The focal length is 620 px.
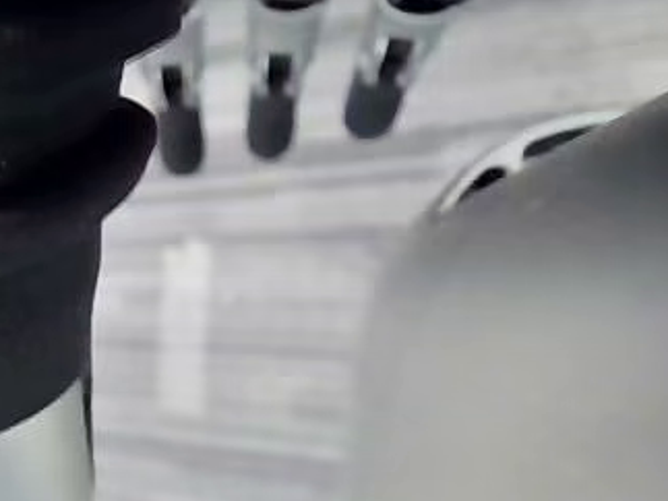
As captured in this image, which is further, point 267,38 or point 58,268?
point 267,38

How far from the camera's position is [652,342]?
14.9cm

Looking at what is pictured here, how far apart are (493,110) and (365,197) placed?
0.129 meters

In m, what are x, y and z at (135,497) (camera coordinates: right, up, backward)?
(-0.206, -0.257, -0.639)

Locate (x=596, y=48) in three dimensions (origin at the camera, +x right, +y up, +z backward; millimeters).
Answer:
(206, 163, -546)

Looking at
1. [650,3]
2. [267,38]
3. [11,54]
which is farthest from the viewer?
[650,3]

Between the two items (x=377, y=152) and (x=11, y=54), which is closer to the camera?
(x=11, y=54)

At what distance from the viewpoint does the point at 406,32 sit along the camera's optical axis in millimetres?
165

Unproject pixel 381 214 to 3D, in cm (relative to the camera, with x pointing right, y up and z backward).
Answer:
(4.1, 3.4, -58.7)

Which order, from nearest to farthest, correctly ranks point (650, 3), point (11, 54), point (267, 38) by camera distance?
point (11, 54) → point (267, 38) → point (650, 3)

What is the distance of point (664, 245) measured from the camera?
156mm

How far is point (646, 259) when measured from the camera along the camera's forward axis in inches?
6.22

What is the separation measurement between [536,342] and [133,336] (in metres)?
0.558

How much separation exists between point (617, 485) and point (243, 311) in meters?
0.498

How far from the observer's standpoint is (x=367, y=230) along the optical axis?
0.589 metres

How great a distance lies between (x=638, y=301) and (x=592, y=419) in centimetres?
2.8

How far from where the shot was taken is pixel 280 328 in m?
0.607

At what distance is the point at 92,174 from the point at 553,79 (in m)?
0.547

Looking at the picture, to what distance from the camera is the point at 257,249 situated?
621 millimetres

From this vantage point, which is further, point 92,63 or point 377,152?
point 377,152

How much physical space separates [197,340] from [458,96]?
13.34 inches

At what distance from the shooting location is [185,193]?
653mm

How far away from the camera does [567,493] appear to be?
154 mm
